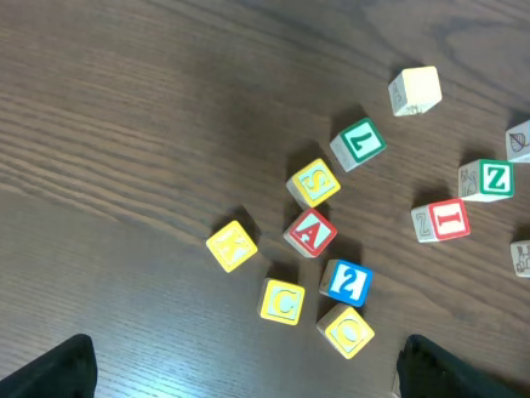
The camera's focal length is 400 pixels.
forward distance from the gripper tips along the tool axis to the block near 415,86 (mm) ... 271
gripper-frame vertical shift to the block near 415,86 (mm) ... up: 27
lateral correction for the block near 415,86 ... right
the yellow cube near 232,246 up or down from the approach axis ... down
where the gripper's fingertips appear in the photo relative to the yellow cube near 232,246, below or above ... below
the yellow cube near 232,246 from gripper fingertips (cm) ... 21.1
